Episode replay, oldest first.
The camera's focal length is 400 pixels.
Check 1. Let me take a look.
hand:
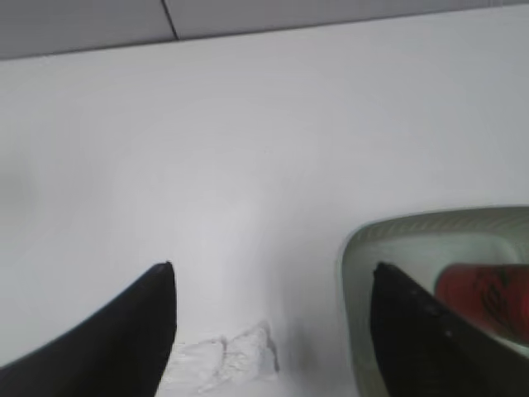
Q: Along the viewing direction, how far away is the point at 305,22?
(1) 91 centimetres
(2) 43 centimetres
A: 2
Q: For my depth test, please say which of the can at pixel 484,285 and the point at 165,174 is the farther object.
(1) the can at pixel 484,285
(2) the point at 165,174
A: 2
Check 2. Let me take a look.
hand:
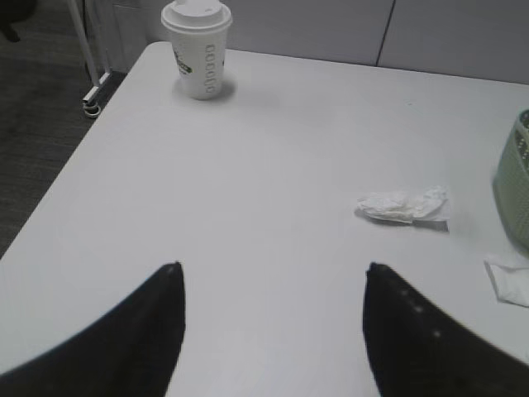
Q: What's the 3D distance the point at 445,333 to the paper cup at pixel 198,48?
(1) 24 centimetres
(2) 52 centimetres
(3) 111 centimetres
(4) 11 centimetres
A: 2
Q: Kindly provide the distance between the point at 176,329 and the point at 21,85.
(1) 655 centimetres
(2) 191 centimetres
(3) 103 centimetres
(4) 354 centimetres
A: 2
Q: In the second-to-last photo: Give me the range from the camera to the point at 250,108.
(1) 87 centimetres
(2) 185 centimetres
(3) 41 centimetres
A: 3
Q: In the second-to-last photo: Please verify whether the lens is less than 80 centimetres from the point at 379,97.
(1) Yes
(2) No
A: 1
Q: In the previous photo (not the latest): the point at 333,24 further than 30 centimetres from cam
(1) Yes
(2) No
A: 1
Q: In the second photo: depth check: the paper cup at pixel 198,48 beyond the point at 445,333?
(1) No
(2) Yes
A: 2
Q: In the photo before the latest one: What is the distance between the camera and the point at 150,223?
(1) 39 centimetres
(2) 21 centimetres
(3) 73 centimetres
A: 1
